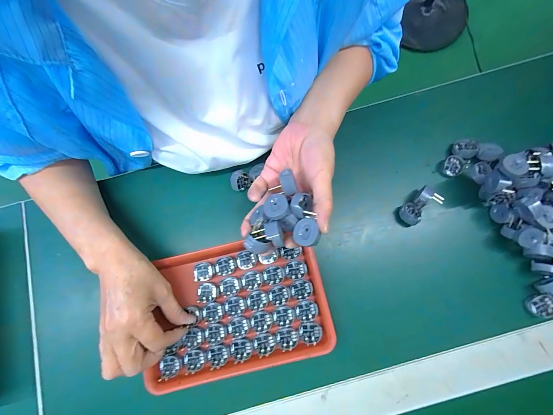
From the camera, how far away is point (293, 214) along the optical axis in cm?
27.3

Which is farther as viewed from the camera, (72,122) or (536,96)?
(536,96)

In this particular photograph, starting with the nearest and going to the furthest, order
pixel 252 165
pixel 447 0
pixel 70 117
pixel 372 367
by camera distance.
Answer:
pixel 70 117, pixel 252 165, pixel 372 367, pixel 447 0

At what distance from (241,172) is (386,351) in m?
0.355

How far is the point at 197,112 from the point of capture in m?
0.273

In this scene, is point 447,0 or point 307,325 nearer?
point 307,325

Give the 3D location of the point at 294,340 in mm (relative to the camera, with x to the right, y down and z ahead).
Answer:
(22, 166, 331)

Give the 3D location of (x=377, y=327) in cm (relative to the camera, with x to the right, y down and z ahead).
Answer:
(16.5, 19.6, 43.0)

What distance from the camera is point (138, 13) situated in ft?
0.658

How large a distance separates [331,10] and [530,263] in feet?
1.246

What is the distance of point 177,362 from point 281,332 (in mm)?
135

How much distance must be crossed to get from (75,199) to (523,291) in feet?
1.859

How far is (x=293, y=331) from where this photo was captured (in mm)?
334

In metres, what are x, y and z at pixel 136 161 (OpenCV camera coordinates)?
(-0.190, -0.063, 0.359)

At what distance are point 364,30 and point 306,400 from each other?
1.495 feet

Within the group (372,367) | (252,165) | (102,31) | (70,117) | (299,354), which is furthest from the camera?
(372,367)

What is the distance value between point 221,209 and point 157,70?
19.5 centimetres

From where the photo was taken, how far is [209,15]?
0.220 metres

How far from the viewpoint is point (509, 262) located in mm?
345

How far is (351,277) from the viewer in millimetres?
469

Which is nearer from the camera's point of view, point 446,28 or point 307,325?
point 307,325

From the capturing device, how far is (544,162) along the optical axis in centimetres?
29.3

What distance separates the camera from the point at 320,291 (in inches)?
13.22
